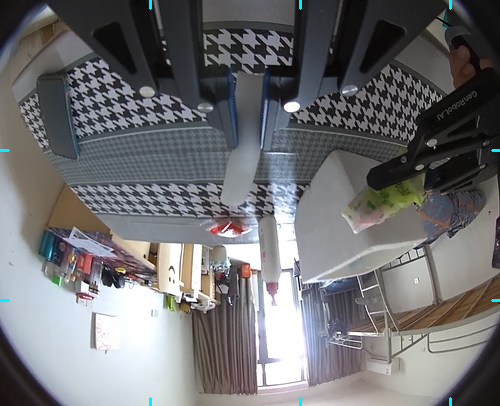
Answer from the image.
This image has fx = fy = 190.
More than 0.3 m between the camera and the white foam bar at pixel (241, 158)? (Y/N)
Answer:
N
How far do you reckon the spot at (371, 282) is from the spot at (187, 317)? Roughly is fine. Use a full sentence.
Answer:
The straight-line distance between the spot at (371, 282) and the spot at (187, 317) is 3.4 m.
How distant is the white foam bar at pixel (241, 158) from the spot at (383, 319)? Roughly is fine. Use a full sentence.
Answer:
The segment joining the spot at (383, 319) and the white foam bar at pixel (241, 158) has a length of 3.1 m.
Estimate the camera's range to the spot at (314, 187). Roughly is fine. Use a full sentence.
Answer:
From the lens, the spot at (314, 187) is about 0.3 m away.
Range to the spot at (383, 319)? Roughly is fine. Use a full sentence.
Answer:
From where the picture was taken, the spot at (383, 319) is about 1.8 m away.
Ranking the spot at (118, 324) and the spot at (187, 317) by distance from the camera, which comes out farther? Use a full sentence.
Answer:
As for the spot at (118, 324) and the spot at (187, 317), the farther away is the spot at (187, 317).
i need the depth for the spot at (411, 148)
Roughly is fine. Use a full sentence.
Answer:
The distance from the camera to the spot at (411, 148) is 0.1 m.
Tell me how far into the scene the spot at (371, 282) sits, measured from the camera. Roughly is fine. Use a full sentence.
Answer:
The camera is separated from the spot at (371, 282) by 2.7 m.
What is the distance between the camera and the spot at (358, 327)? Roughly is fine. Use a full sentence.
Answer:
The distance between the lens and the spot at (358, 327) is 2.0 m.
